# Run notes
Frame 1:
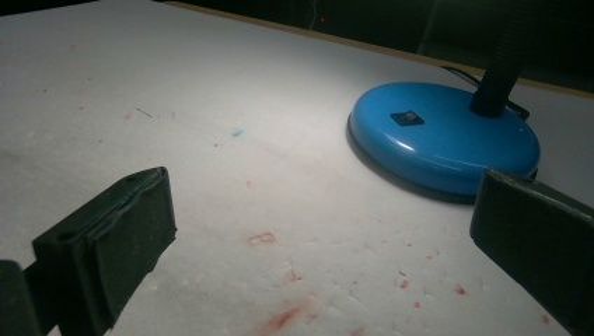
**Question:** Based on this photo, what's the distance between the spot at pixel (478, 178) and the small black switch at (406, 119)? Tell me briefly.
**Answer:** Approximately 6.3 cm.

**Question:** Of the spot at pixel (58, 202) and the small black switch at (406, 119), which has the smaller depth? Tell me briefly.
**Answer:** The spot at pixel (58, 202) sits closer.

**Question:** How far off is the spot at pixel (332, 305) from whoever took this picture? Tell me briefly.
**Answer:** About 13.9 cm.

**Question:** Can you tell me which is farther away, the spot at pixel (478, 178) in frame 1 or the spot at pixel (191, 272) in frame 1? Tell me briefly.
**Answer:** I'd go with the spot at pixel (478, 178) in frame 1.

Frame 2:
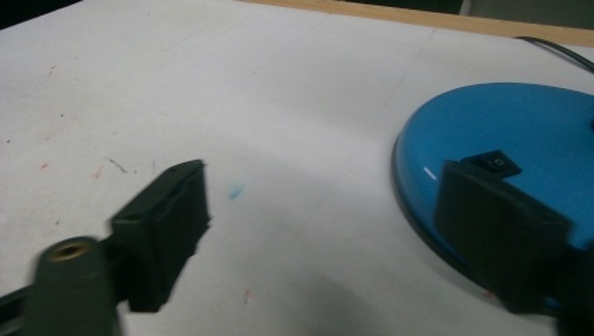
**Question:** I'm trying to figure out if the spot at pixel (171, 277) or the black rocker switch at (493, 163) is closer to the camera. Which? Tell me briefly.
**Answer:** Going with the spot at pixel (171, 277).

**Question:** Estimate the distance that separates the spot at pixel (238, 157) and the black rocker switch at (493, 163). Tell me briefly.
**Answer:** About 14.0 cm.

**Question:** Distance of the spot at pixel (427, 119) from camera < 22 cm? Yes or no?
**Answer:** yes

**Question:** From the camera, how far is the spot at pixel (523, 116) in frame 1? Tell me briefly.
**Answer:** Close to 28.5 cm.

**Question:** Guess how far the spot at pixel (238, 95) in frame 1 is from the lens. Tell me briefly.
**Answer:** 29.3 cm or so.

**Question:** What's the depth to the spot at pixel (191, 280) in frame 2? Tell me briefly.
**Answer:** Approximately 14.0 cm.

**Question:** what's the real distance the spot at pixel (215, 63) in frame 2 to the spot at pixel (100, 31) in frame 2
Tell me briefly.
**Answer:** About 18.6 cm.

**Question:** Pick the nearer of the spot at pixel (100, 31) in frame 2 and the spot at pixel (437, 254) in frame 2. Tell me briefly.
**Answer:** The spot at pixel (437, 254) in frame 2 sits closer.

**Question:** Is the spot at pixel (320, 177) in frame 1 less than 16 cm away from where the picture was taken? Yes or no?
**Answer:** no

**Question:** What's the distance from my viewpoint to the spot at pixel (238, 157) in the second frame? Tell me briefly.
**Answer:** Close to 19.6 cm.

